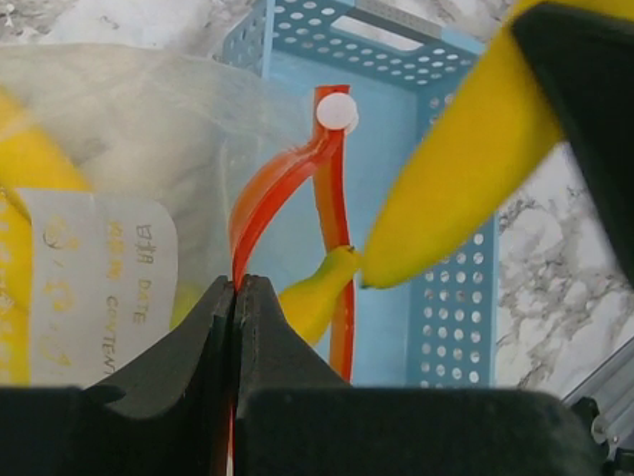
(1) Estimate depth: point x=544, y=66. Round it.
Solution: 6 in.
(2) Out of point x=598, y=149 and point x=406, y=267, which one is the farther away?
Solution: Point x=406, y=267.
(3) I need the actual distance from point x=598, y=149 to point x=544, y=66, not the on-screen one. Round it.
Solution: 1 in.
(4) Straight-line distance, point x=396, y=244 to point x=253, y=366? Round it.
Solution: 5 in.
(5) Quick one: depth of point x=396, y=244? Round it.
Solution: 8 in.
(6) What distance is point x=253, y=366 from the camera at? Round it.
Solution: 3 in.
